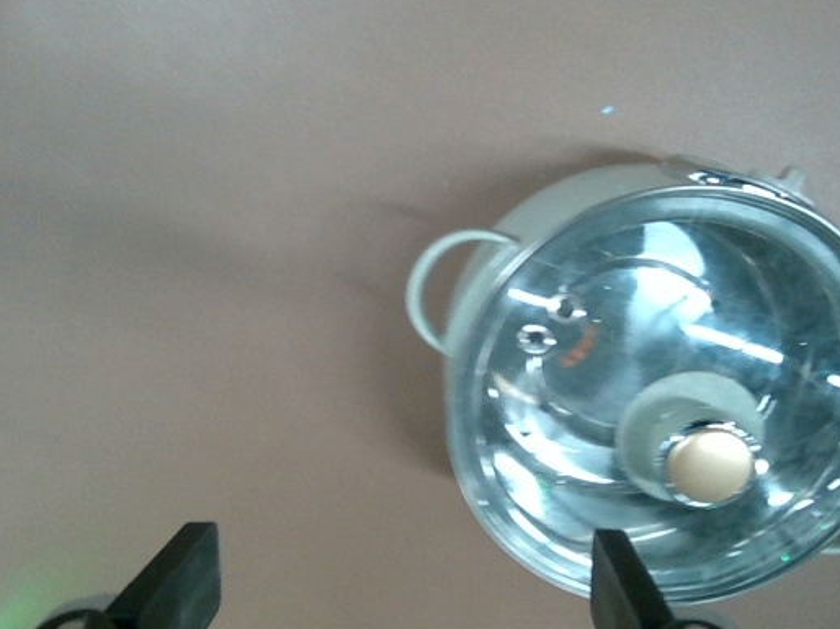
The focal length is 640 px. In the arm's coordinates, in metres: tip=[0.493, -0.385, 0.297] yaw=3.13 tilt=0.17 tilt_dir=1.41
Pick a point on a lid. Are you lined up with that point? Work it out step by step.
Lid: at (679, 376)
Where the gripper would land: (442, 303)
Gap right in the picture ~ 0.117 m
Gap up in the picture ~ 0.000 m
Picture right, in the arm's axes = (cos(yaw), sin(yaw)) = (cos(3.13), sin(3.13)) = (-1.000, 0.012)
Picture up, in the arm's axes = (-sin(yaw), cos(yaw)) = (-0.012, -1.000)
Move = gap right * picture right + gap up * picture up = 0.117 * (-1.000, 0.012) + 0.000 * (-0.012, -1.000) = (-0.117, 0.001) m
Goal = tip + move = (0.493, -0.385) + (-0.117, 0.001) = (0.376, -0.384) m
Distance to move = sqrt((-0.117)**2 + 0.001**2) = 0.117 m
Lined up (within 0.02 m)? 0.117 >= 0.02, so no
